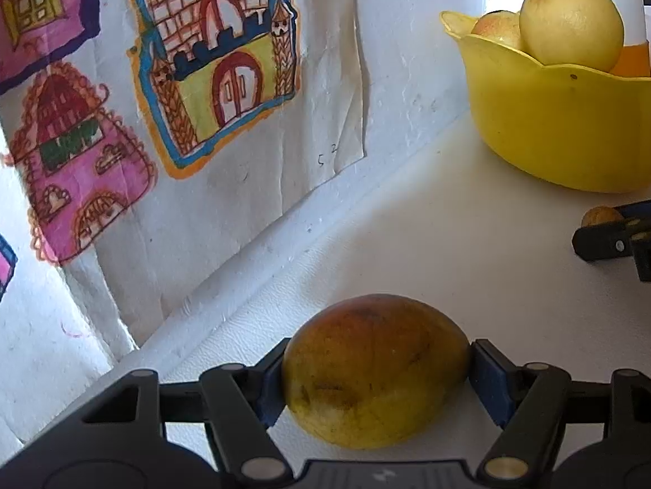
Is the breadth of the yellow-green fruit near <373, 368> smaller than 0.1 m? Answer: Yes
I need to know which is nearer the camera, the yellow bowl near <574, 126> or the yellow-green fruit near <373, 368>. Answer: The yellow-green fruit, I think.
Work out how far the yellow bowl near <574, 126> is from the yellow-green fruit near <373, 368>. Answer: About 7.1 in apart.
